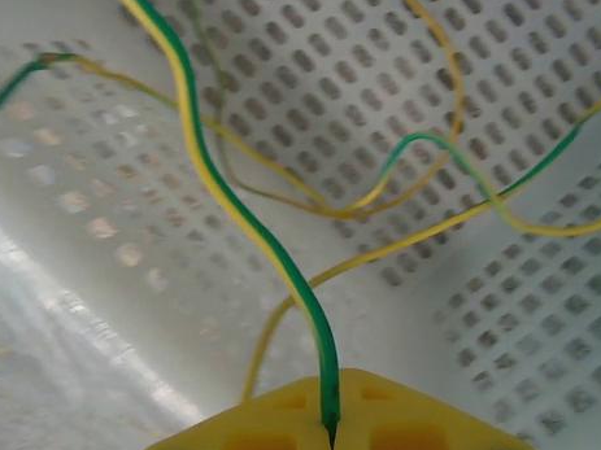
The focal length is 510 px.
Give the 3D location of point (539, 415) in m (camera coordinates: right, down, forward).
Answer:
(0.073, 0.058, 0.153)

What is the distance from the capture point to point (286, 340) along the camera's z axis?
167mm

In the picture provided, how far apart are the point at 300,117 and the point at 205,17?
5.7 cm

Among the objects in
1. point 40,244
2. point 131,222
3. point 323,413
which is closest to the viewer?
point 323,413

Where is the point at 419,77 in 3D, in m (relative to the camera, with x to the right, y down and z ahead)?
(0.050, -0.063, 0.209)

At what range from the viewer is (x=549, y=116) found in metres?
0.211

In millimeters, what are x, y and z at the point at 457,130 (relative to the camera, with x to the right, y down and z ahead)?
(67, -41, 213)

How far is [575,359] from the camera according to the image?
0.156 m

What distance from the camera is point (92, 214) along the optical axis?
0.466ft

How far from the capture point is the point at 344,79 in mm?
211

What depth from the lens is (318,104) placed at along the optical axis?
0.214m

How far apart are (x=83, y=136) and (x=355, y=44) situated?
0.113 metres

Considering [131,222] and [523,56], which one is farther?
[523,56]

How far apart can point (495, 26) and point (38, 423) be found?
0.284m

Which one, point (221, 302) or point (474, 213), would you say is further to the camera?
point (474, 213)

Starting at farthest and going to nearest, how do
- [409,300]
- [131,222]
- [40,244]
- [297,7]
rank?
[409,300] → [297,7] → [131,222] → [40,244]

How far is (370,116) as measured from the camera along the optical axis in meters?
0.214

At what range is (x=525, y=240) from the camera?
209mm

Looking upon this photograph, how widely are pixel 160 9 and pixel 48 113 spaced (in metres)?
0.080

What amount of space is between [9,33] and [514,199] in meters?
0.202

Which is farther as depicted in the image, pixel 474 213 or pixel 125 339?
pixel 474 213

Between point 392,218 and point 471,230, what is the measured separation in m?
0.036

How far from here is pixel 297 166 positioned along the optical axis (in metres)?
0.222
